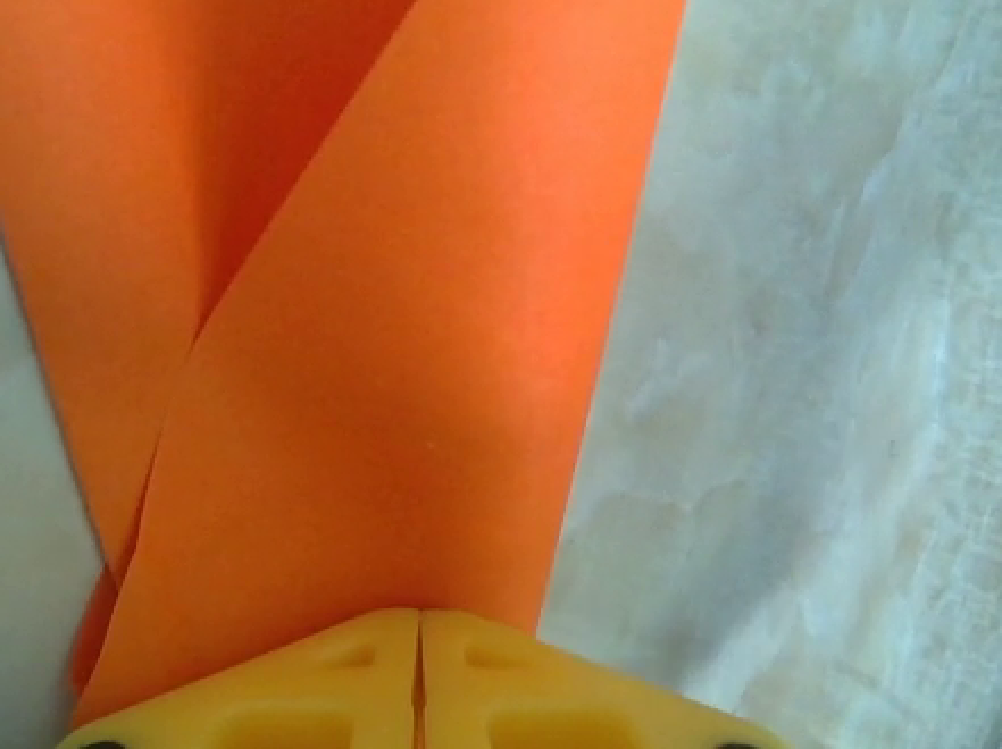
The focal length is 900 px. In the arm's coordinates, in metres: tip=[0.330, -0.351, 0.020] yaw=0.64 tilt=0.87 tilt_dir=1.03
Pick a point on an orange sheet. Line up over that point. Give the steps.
Orange sheet: at (314, 96)
Going straight down, the gripper lands at: (392, 638)
Offset right in the image: about -0.013 m
Offset up in the image: about 0.056 m
Image right, in the arm's axes = (cos(yaw), sin(yaw)) = (cos(0.64), sin(0.64)) = (0.802, 0.597)
Image up, in the arm's axes = (-sin(yaw), cos(yaw)) = (-0.597, 0.802)
Move = offset right * image right + offset up * image up = -0.013 * (0.802, 0.597) + 0.056 * (-0.597, 0.802) = (-0.044, 0.037) m
Target = tip + move = (0.330, -0.351) + (-0.044, 0.037) = (0.286, -0.314) m
Distance to move = sqrt((-0.044)^2 + 0.037^2) = 0.057 m
Lined up to begin with (within 0.02 m)? 0.057 >= 0.02, so no
